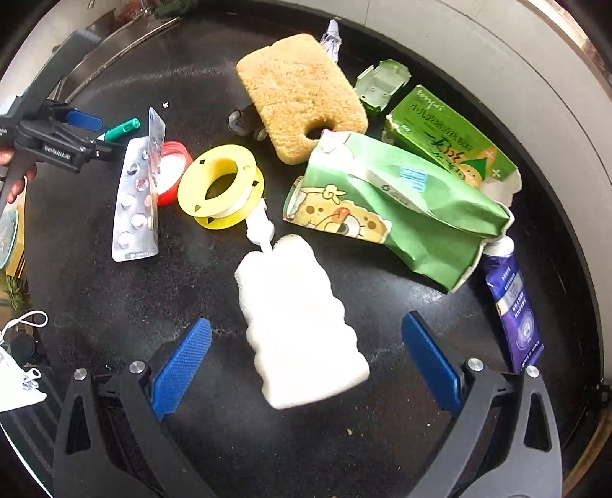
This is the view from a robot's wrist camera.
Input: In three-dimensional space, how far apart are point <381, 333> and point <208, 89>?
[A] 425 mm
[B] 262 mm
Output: B
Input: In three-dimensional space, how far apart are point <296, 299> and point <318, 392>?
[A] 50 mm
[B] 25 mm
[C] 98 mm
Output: A
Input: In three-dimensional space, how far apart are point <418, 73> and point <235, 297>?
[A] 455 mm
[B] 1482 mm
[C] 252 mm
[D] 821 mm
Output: C
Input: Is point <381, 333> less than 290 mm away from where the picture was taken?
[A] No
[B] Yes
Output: B
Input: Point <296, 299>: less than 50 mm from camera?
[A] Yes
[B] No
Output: B
